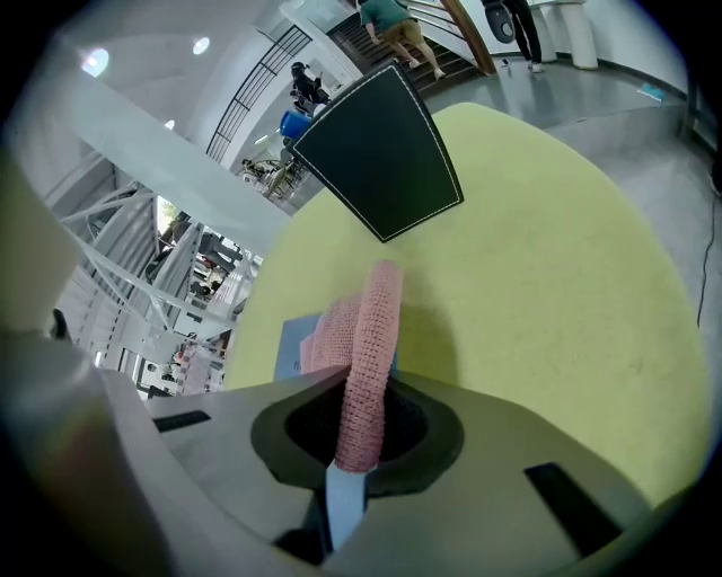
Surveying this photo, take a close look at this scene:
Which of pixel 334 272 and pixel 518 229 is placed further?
pixel 334 272

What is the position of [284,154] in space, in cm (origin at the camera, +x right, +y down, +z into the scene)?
(-159.5, -262.9, 282.5)

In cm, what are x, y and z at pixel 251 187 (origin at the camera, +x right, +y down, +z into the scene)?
(-62.8, -54.0, 78.5)

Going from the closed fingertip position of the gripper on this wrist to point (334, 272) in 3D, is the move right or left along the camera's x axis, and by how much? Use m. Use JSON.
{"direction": "left", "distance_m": 0.025}

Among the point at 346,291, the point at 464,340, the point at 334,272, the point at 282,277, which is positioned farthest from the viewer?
the point at 282,277

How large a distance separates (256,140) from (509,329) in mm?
6606

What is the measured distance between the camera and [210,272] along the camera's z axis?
13.355 feet

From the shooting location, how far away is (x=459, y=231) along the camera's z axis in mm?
112

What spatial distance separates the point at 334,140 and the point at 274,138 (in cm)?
644.6

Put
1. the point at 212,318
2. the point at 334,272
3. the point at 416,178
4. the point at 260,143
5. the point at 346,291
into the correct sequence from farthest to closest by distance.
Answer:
the point at 260,143 > the point at 212,318 > the point at 334,272 > the point at 346,291 > the point at 416,178

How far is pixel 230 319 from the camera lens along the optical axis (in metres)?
0.758

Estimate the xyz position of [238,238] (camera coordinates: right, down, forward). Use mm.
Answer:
(-669, -245, 786)

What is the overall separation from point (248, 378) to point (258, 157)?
20.740ft

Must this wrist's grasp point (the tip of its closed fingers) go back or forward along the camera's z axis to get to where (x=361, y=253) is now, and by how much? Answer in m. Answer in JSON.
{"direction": "forward", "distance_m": 0.067}

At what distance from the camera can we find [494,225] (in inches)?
3.78

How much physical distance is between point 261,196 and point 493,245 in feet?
3.594

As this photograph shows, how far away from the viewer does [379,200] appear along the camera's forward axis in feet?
0.393

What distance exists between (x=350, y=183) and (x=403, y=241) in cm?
6.5

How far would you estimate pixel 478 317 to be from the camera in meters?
0.083

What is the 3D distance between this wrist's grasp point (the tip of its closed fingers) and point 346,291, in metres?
0.072

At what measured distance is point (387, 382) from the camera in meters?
0.083

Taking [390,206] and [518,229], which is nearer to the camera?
[518,229]

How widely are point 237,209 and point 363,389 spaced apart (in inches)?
39.07

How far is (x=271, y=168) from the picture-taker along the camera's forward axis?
3729mm

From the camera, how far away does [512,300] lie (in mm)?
74

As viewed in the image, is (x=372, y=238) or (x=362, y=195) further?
(x=372, y=238)

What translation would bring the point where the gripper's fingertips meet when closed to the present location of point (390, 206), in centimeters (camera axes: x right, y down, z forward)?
(2.8, -11.3, 1.8)
